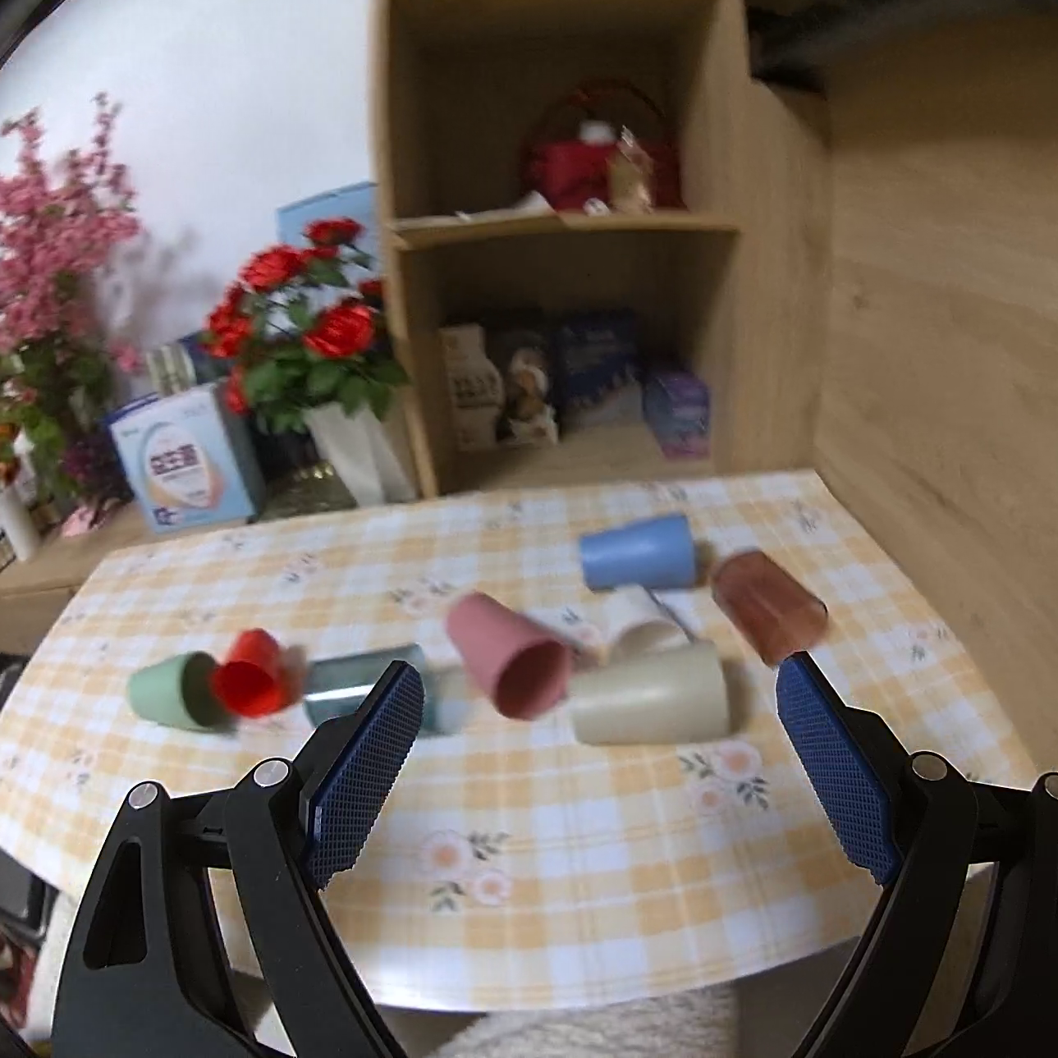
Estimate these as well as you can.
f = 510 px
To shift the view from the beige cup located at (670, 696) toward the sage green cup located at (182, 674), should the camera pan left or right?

left

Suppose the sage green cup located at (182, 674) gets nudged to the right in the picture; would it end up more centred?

yes

